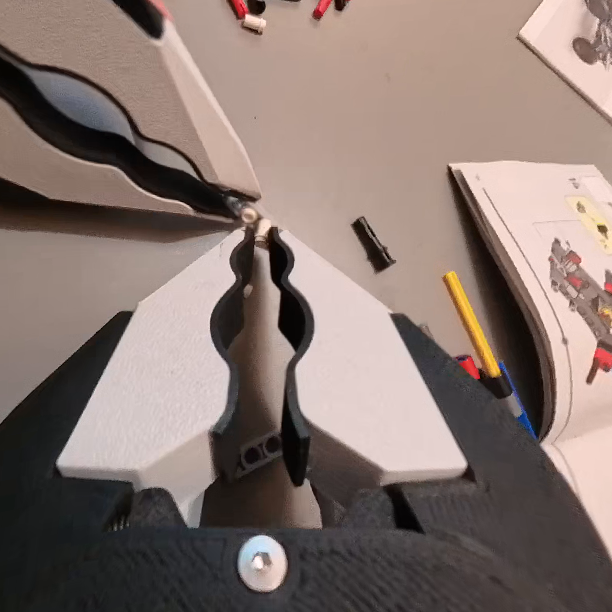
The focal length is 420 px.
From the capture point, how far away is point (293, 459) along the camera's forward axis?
0.142 metres

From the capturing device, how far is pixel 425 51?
0.222 m

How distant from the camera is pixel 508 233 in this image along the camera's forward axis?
195 mm

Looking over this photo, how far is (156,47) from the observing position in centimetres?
9.3

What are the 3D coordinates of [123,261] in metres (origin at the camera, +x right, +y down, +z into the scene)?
(-0.065, -0.017, 0.141)

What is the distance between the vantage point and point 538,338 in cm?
18.3

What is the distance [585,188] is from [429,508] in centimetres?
23.4

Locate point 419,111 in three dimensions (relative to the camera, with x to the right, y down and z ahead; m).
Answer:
(0.056, -0.100, 0.211)

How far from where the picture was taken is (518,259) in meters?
0.189

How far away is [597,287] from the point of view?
0.199 metres

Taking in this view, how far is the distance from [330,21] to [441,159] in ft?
0.291

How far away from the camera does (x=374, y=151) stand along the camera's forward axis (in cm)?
19.5

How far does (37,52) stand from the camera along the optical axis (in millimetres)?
87

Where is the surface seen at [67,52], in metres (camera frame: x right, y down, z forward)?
(-0.056, -0.060, 0.089)

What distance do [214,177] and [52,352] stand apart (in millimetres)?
76
